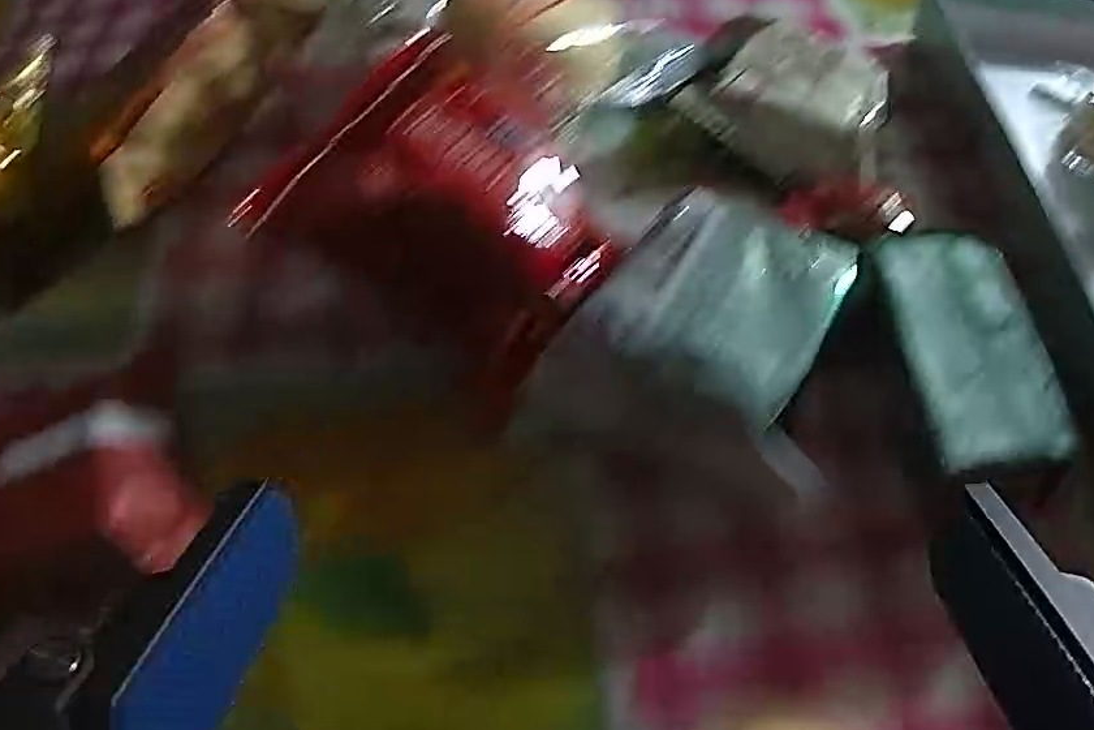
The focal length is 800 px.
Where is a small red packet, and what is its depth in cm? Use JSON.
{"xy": [433, 187], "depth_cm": 17.2}
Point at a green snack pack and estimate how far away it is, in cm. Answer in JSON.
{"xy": [983, 374], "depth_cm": 17.4}
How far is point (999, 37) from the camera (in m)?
0.293
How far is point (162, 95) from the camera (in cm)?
20.8
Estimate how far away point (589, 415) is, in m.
0.183
